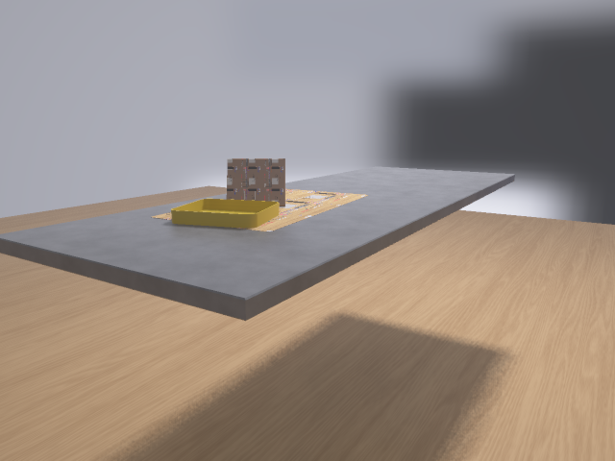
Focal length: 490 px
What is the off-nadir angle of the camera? 77 degrees
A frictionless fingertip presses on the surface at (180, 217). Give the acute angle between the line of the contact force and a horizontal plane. 0 degrees
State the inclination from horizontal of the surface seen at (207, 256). 0 degrees
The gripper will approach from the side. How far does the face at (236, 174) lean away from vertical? 25 degrees
